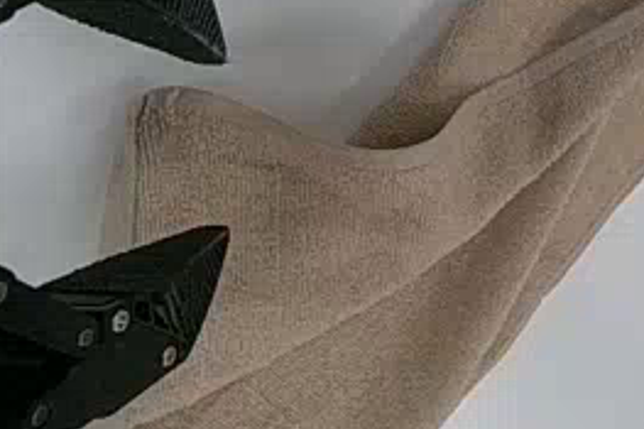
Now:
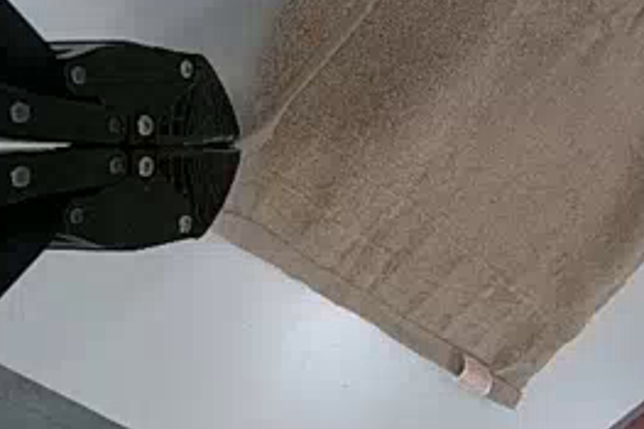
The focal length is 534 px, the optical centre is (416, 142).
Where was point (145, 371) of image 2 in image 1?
out of view
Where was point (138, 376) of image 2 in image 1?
out of view
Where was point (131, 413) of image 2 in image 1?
out of view
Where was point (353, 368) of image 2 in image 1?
out of view
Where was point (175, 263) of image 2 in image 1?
out of view
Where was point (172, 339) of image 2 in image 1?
out of view
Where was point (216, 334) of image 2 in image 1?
out of view
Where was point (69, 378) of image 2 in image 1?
out of view
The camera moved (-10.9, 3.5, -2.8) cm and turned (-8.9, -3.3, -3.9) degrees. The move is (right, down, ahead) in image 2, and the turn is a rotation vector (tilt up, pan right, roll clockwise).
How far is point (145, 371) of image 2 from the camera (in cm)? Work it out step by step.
In image 1: out of view, so can't triangulate
Depth by eye: about 28.7 cm
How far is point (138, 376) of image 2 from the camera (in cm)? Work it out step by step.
In image 1: out of view, so can't triangulate
Depth by eye: about 28.6 cm
